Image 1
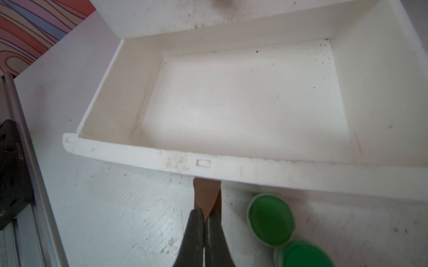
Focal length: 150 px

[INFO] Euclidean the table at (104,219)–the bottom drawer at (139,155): 120 mm
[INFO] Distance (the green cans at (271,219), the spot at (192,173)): 67 mm
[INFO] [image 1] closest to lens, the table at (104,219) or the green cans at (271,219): the green cans
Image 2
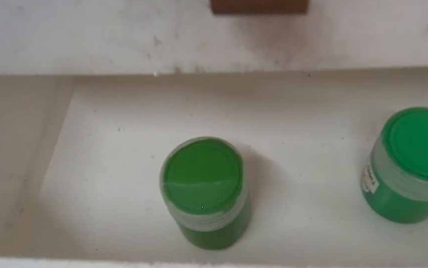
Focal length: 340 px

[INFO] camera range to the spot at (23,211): 168 mm
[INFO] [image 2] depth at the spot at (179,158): 136 mm
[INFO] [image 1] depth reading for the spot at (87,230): 169 mm
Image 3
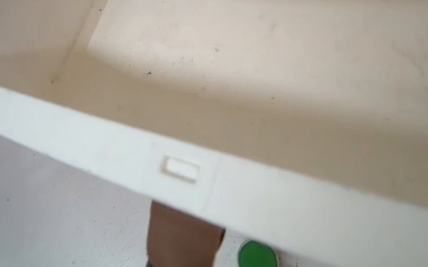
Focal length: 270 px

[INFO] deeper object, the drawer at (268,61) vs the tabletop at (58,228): the tabletop
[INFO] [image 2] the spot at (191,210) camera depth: 123 mm
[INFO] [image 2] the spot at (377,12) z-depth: 86 mm
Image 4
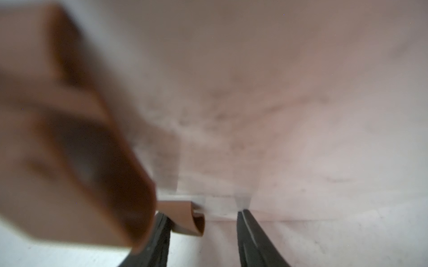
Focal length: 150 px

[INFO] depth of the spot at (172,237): 115 mm
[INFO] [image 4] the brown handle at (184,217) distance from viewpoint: 84 mm
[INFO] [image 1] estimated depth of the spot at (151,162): 104 mm
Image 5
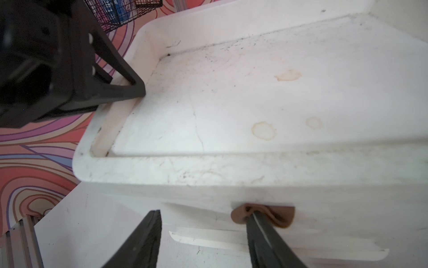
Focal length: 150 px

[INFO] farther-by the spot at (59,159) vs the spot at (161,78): 261 mm
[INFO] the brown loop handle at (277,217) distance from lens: 86 mm
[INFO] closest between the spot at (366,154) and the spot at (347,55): the spot at (366,154)
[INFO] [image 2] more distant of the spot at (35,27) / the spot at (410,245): the spot at (410,245)
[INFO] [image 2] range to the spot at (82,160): 188 mm
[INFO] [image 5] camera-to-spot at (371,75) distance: 102 mm
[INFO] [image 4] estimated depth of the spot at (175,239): 114 mm
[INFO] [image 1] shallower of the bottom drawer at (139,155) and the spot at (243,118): the bottom drawer at (139,155)
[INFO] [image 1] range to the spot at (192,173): 95 mm
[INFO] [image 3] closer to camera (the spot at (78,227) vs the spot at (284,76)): the spot at (284,76)
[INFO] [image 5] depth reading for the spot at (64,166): 439 mm
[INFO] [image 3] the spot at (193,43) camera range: 130 mm
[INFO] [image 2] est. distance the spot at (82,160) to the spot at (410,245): 168 mm
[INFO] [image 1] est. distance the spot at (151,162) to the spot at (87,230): 144 mm
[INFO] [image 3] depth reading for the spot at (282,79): 118 mm
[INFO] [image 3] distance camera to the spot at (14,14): 114 mm
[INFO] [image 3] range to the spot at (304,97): 115 mm
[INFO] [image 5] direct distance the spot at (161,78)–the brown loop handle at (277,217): 159 mm
